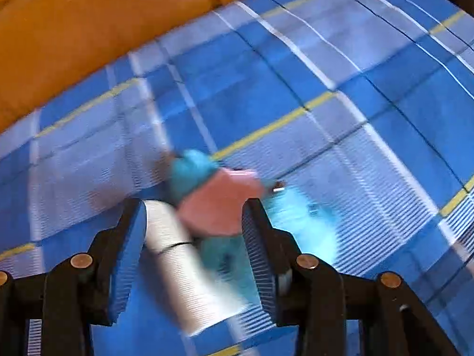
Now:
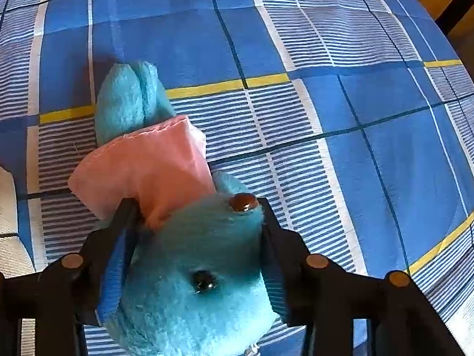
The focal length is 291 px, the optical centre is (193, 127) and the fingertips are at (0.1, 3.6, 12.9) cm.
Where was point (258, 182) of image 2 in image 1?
[336, 165]
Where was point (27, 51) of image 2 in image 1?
[154, 136]
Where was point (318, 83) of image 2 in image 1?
[353, 88]
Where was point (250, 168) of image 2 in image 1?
[328, 159]
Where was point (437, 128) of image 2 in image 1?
[455, 78]
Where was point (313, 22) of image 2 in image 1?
[337, 46]
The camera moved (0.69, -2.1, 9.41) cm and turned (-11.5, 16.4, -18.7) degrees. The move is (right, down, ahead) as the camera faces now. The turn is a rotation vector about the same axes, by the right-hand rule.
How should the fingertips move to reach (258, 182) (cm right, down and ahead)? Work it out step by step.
Match in image 1: (336, 165)
Lens distortion: too large to triangulate
Depth ~ 16.3 cm
Right of the camera ~ 3.8 cm
Down from the camera ~ 3.2 cm
From the fingertips = (right, down, depth) - fingertips = (3.8, 3.2, 16.3) - (0.1, 3.6, 12.9) = (3.7, -0.4, 3.4) cm
Would closing now pinch that exact spot? no
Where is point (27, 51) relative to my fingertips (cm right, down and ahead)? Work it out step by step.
Match in image 1: (154, 136)
Lens distortion: too large to triangulate
Depth ~ 18.3 cm
Right of the camera ~ -12.2 cm
Down from the camera ~ -5.6 cm
From the fingertips = (right, down, depth) - fingertips = (-12.2, -5.6, 18.3) - (0.1, 3.6, 12.9) = (-12.3, -9.2, 5.4) cm
Would closing now pinch that exact spot? no
